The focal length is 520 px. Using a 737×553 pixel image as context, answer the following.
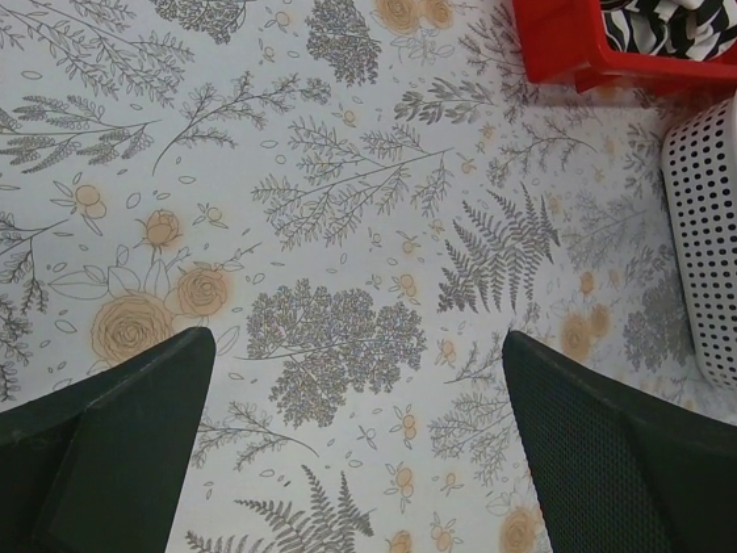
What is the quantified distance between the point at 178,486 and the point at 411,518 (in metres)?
0.261

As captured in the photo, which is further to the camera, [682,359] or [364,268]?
[682,359]

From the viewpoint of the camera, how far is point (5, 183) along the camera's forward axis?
0.764 feet

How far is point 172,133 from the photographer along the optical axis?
0.909 ft

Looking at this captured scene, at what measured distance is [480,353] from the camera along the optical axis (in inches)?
15.46

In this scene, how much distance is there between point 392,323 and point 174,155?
17.2cm

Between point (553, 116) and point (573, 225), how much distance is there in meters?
0.100

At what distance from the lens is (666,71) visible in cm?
43.1

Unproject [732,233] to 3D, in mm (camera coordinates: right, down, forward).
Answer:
(354, -42, 503)

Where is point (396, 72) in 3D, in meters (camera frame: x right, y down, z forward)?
(0.020, -0.145, 0.368)

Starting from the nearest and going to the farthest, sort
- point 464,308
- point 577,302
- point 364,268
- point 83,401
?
point 83,401 < point 364,268 < point 464,308 < point 577,302

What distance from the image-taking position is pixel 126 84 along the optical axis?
266mm

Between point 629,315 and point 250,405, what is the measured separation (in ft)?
1.301

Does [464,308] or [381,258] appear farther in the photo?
[464,308]

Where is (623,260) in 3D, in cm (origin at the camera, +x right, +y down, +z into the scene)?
(25.3, -1.6, 51.4)

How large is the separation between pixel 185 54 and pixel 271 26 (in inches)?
2.38

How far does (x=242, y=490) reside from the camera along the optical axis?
28.3 cm

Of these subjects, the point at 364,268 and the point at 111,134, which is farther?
the point at 364,268

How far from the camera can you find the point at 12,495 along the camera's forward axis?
0.064m

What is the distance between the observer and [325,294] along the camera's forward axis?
12.69 inches

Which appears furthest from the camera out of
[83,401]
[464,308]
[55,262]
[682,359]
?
[682,359]

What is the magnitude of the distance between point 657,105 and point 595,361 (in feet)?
1.016

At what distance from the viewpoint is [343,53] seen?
0.345 meters
